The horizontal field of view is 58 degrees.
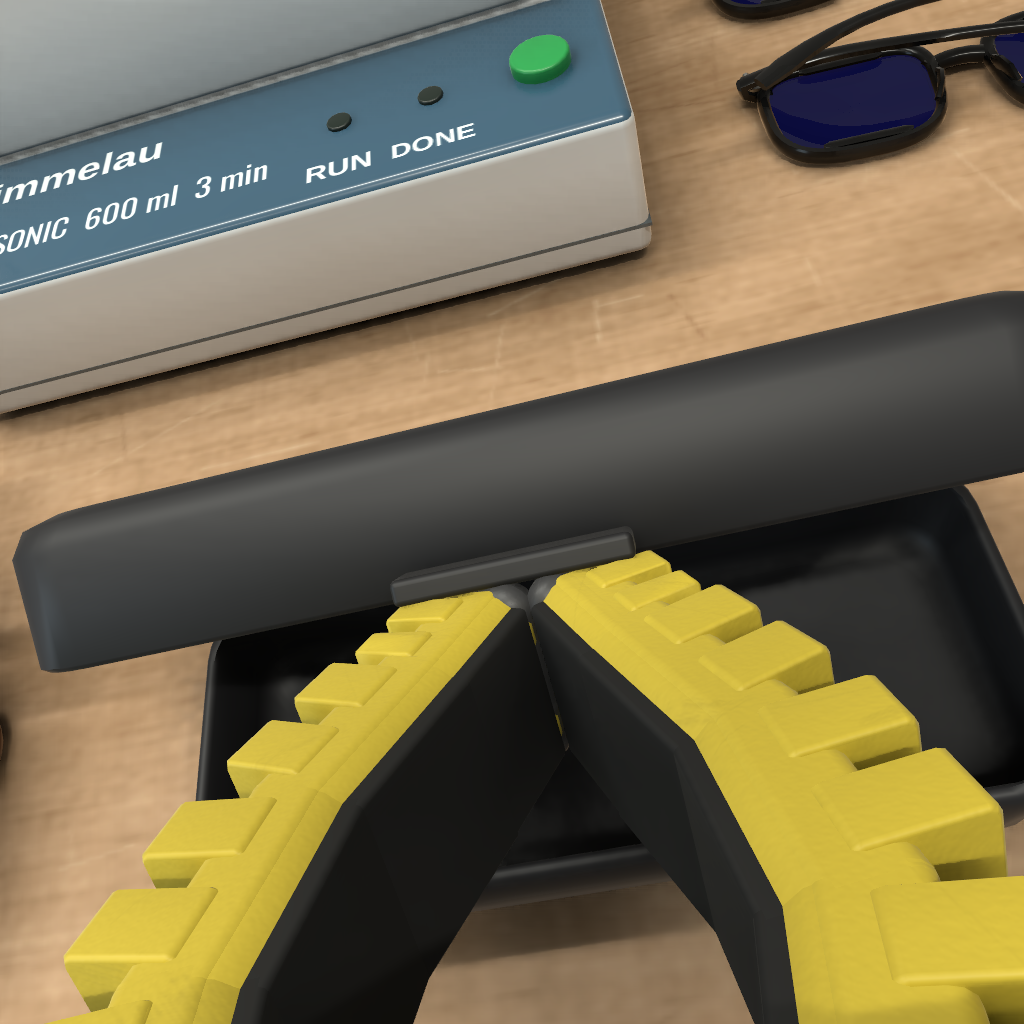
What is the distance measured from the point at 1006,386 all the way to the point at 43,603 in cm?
15.1

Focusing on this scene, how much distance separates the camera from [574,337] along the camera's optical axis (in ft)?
0.93

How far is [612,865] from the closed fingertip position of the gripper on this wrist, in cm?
5.7

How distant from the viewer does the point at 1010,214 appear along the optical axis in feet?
0.88

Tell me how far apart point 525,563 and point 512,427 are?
0.02 metres

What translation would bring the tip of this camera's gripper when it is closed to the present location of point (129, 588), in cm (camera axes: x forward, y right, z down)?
(0.9, -6.7, -1.1)

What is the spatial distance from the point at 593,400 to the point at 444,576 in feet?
0.11

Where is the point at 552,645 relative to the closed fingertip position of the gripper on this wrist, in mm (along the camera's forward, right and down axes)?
(-14, 0, -5)

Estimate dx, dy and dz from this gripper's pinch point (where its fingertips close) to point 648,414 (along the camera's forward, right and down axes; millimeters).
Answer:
(-4, 14, -37)

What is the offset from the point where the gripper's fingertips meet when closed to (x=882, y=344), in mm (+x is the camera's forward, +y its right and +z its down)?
(-8, 47, -47)

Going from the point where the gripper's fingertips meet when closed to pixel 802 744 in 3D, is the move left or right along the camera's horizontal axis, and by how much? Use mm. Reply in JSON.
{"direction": "right", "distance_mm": 21}

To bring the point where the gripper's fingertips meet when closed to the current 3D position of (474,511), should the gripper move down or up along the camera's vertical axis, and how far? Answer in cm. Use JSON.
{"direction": "up", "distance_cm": 2.3}

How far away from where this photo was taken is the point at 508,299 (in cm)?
29.9

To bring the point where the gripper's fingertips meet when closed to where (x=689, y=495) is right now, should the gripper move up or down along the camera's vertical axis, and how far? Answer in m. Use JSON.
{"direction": "up", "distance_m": 0.025}

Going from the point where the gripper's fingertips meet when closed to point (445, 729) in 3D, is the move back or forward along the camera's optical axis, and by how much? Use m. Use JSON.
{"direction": "back", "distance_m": 0.028}

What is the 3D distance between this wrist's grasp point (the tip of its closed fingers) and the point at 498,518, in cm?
2.3

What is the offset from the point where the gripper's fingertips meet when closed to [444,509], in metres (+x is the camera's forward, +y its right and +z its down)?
(0.001, -0.016, -0.023)

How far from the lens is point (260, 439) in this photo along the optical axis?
0.29 m

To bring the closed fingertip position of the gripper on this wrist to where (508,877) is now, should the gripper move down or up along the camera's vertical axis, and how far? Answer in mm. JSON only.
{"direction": "down", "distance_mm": 47}

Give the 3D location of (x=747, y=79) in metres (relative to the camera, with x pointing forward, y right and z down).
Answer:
(0.311, 0.080, -0.146)
